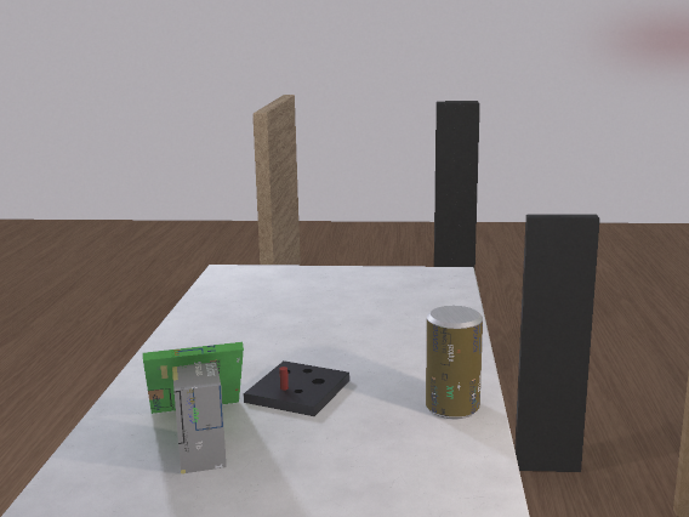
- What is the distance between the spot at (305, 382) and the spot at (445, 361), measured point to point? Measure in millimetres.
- About 197 mm
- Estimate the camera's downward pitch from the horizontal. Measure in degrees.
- About 17 degrees
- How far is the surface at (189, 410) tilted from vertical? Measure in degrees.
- About 0 degrees
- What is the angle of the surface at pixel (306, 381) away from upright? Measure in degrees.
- About 89 degrees
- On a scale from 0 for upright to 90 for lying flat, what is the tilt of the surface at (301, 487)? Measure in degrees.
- About 90 degrees
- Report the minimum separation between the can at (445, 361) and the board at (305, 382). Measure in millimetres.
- About 114 mm
